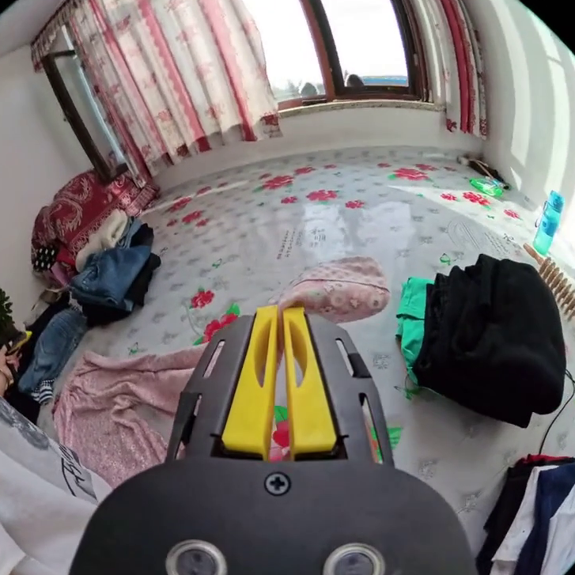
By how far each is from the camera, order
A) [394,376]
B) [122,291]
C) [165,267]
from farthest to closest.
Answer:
1. [165,267]
2. [122,291]
3. [394,376]

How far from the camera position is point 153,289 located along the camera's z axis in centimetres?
76.2

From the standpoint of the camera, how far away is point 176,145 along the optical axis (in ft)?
4.501

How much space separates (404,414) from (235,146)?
1.702m

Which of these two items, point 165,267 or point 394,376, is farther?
point 165,267

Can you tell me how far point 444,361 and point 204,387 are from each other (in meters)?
0.334

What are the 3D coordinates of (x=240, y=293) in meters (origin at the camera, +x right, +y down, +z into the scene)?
(-0.135, 0.017, 0.633)

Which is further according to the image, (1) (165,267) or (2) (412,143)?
(2) (412,143)

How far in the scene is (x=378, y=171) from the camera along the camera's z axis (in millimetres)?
1096

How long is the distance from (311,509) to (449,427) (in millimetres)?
430

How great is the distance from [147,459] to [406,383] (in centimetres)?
57.0

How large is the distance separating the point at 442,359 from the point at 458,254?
18.41 inches

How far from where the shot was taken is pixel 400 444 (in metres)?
0.293

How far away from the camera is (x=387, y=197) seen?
874 millimetres

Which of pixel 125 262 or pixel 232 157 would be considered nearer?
pixel 125 262

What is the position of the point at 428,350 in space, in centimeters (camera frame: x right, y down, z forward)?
(22.5, 9.4, 30.6)

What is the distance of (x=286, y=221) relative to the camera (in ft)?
2.852

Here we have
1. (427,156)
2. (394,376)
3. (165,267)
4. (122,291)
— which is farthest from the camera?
(427,156)

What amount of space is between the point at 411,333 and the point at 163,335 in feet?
2.085

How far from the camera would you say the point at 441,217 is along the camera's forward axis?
28.29 inches

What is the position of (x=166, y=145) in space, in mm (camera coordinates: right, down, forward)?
(-886, -1105, 1364)

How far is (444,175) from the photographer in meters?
0.987

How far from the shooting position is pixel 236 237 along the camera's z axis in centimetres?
86.5
